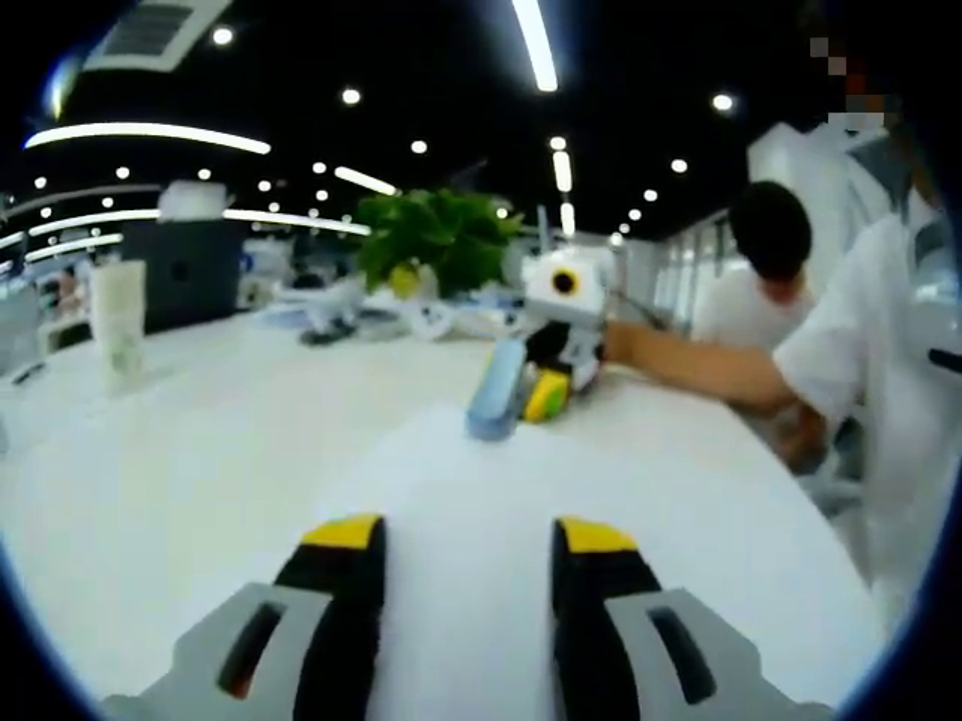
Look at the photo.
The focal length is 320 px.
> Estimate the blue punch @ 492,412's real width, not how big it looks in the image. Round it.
1in
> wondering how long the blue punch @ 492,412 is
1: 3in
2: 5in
1
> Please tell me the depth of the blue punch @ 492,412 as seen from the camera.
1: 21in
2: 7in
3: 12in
2
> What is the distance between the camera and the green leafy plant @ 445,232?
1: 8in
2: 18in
2
